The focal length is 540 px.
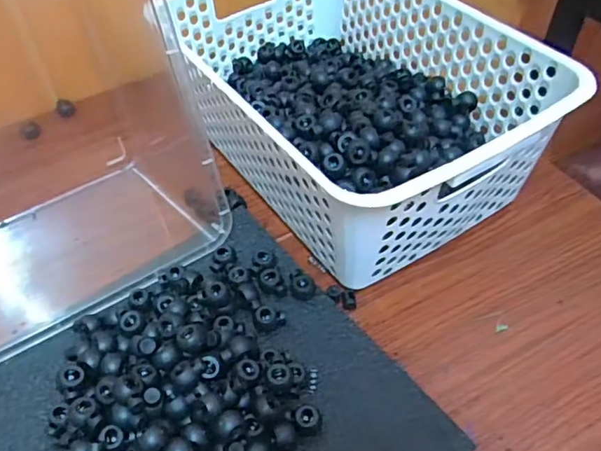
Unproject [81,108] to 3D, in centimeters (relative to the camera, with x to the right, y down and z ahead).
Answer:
(-22.7, -12.0, 55.7)

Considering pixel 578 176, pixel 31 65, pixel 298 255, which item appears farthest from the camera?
pixel 578 176

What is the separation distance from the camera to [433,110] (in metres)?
0.454

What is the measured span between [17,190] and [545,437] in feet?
1.580

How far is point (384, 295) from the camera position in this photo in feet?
1.317

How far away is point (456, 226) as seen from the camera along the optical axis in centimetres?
40.2

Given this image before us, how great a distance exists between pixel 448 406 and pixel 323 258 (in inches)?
5.28

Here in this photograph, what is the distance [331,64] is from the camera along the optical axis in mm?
520

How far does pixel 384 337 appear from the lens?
375mm

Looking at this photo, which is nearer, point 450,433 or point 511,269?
point 450,433

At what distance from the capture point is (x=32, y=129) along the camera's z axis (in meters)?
0.537

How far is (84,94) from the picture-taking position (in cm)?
57.8

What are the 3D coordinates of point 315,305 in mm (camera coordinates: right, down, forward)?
(11, 58, 383)

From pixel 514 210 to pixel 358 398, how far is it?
213 mm

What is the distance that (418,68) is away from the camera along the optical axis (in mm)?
496

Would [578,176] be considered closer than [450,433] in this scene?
No

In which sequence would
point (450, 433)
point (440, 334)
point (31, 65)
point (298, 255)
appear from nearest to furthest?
point (450, 433), point (440, 334), point (298, 255), point (31, 65)

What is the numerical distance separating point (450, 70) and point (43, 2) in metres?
0.372

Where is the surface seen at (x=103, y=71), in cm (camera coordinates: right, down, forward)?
(-21.1, -16.3, 57.9)

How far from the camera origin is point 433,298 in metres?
0.396

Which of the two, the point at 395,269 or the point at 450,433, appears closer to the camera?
the point at 450,433

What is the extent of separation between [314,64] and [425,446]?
13.84 inches

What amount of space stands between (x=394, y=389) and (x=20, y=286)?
33.5 centimetres
